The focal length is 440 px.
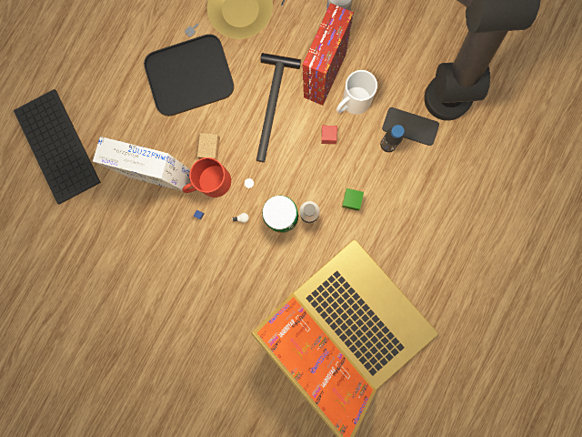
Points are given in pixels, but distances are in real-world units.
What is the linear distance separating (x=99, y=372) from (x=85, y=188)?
501 mm

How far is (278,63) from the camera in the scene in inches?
47.74

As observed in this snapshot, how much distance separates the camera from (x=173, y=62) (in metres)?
1.25

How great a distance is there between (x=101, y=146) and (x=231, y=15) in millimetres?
544

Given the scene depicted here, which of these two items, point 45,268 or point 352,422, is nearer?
point 352,422

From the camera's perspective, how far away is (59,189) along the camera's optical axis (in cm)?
121.7

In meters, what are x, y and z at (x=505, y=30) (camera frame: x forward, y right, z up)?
(0.870, 0.421, 0.369)

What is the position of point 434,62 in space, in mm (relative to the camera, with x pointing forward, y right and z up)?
(1221, 395, 430)

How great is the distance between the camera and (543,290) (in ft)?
3.79

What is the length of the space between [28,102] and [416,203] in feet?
3.67

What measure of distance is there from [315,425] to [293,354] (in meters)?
0.25

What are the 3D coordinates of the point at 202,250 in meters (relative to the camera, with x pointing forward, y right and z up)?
(1.203, -0.241, -0.088)

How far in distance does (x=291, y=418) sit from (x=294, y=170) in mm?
654

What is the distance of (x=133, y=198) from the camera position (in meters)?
1.22

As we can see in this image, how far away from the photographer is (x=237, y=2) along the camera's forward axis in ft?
4.12

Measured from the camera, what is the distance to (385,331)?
1.15 m

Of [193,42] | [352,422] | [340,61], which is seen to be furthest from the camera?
[193,42]

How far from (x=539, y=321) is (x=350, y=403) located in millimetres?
542

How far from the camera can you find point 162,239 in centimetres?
121.0

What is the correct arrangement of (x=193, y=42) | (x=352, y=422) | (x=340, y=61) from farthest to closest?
(x=193, y=42) → (x=340, y=61) → (x=352, y=422)

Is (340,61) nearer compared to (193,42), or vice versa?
(340,61)

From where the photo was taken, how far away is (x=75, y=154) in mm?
1224

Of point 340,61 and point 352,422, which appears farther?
point 340,61
